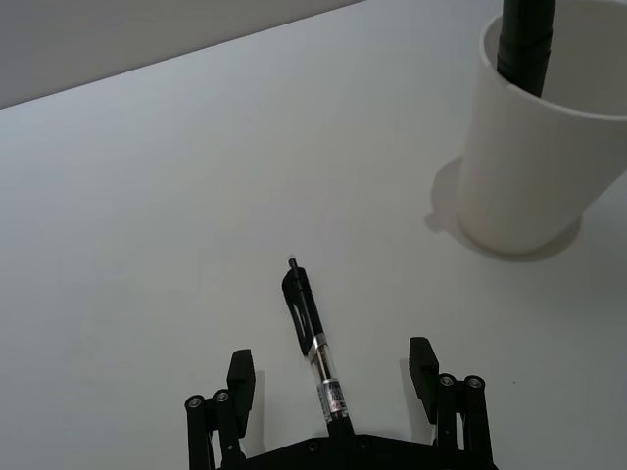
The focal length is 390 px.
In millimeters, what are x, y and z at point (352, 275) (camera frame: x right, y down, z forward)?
(23, 28, 236)

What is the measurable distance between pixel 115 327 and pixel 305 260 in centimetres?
11.9

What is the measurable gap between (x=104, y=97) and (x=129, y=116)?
0.138 ft

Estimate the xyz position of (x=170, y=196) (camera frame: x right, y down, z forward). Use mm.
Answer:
(-104, -24, 278)

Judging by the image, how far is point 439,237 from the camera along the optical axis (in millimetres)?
247

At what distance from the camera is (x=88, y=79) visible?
36.3 cm

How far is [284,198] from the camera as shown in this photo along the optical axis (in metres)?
0.272

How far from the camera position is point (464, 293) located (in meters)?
0.225

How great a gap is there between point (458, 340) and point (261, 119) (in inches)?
8.77

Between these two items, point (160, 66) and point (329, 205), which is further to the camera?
point (160, 66)

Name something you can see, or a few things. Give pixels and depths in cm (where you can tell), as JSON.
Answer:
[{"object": "thin black-and-clear pen", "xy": [314, 344]}, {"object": "pen holder", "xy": [534, 147], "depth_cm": 16.5}]

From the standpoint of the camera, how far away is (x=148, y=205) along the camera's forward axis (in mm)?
275

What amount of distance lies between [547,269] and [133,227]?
0.267 m

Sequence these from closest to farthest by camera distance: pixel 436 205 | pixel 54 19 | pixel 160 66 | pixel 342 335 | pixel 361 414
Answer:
pixel 361 414
pixel 342 335
pixel 436 205
pixel 54 19
pixel 160 66

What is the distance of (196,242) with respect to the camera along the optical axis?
25.5 centimetres

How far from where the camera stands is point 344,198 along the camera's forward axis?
0.882 feet

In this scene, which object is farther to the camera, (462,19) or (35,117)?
(462,19)

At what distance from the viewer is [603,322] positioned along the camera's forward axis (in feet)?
0.690
